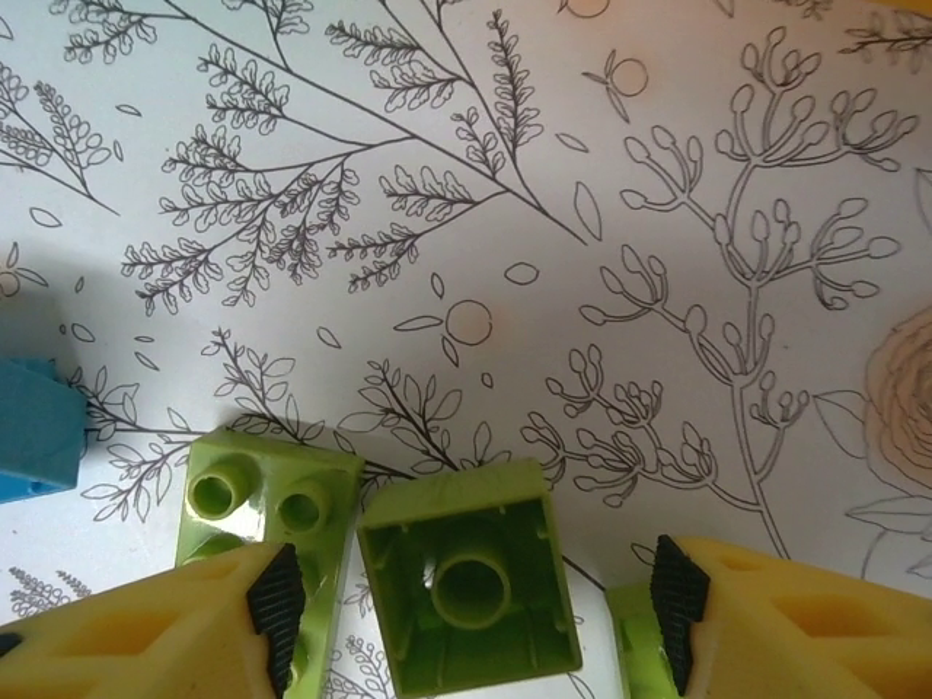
**Which piece, left or right, would the lime green lego at (460,546) land in if the picture were sliced top to bottom at a point between the blue lego at (44,411) and the lime green lego at (460,546)?**
Right.

**Asked which side of the lime green lego at (460,546) the blue lego at (44,411) is on, which answer would be a lie, left or right?**
Right.

**If you index the photo as a matrix with rows counted from the top, does the blue lego at (44,411) sit in a later row than the lime green lego at (460,546)?**
No.

